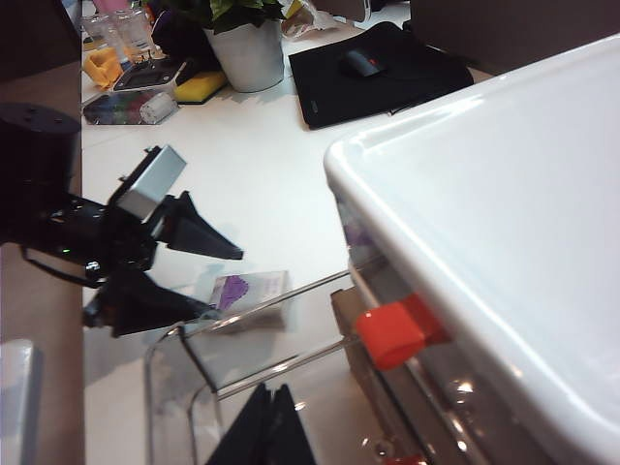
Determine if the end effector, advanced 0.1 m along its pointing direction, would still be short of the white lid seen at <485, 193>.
no
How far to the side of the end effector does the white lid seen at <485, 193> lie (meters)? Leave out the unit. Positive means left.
-0.056
